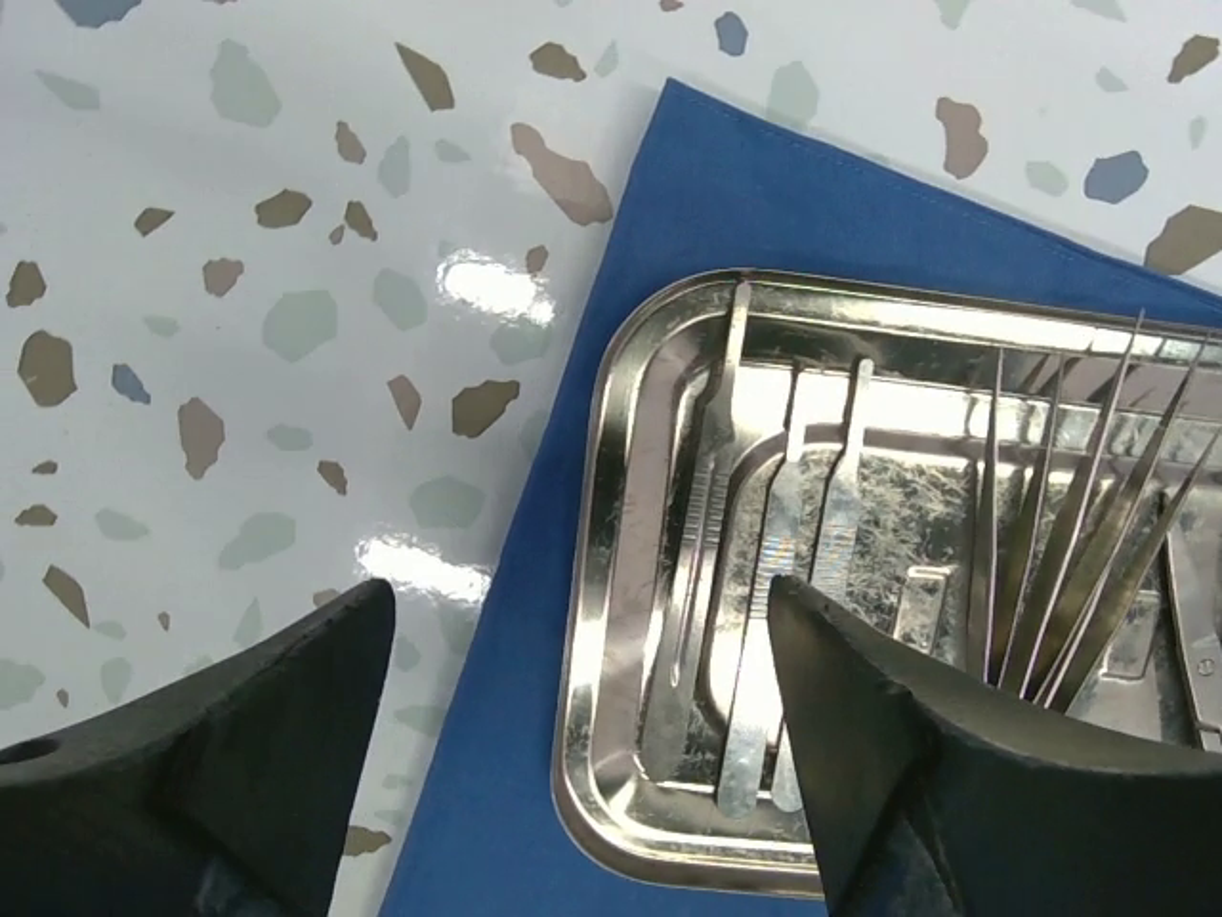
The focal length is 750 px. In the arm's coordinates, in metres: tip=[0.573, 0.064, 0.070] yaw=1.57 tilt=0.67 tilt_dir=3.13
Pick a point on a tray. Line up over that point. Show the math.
Tray: pixel (638, 807)
Going straight down, the gripper lands at: (587, 532)
Gap right in the picture ~ 0.013 m
Gap up in the picture ~ -0.084 m
Picture right, in the arm's axes = (cos(yaw), sin(yaw)) = (cos(1.57), sin(1.57)) = (0.001, 1.000)
Picture up, in the arm's axes = (-sin(yaw), cos(yaw)) = (-1.000, 0.001)
Move = gap right * picture right + gap up * picture up = 0.013 * (0.001, 1.000) + (-0.084) * (-1.000, 0.001) = (0.084, 0.013) m
Target = tip + move = (0.573, 0.064) + (0.084, 0.013) = (0.657, 0.077) m
Length of the move = sqrt(0.084**2 + 0.013**2) = 0.085 m
Lined up to begin with (within 0.02 m)? 0.085 >= 0.02, so no
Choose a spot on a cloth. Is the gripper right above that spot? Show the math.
Cloth: pixel (728, 190)
Going straight down, the gripper lands at: (587, 532)
Gap right in the picture ~ 0.033 m
Gap up in the picture ~ 0.083 m
Picture right, in the arm's axes = (cos(yaw), sin(yaw)) = (cos(1.57), sin(1.57)) = (0.001, 1.000)
Picture up, in the arm's axes = (-sin(yaw), cos(yaw)) = (-1.000, 0.001)
Move = gap right * picture right + gap up * picture up = 0.033 * (0.001, 1.000) + 0.083 * (-1.000, 0.001) = (-0.083, 0.033) m
Target = tip + move = (0.573, 0.064) + (-0.083, 0.033) = (0.490, 0.097) m
Length of the move = sqrt((-0.083)**2 + 0.033**2) = 0.089 m
Lined up (within 0.02 m)? 0.089 >= 0.02, so no
